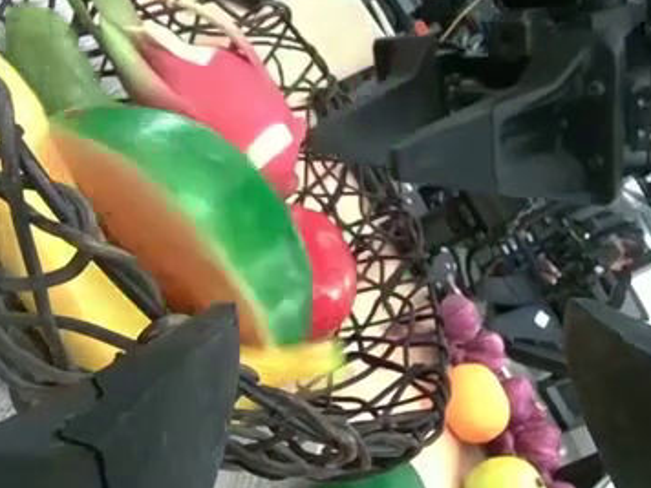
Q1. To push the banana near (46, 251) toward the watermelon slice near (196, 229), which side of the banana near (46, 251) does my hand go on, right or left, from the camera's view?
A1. Left

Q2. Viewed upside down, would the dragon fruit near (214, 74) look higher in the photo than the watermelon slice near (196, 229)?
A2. No

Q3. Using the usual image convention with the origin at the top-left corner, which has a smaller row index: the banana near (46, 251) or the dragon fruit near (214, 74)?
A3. The dragon fruit

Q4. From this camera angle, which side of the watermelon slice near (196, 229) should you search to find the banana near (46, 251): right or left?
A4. Left

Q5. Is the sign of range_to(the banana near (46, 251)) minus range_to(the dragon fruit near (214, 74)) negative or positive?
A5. Negative

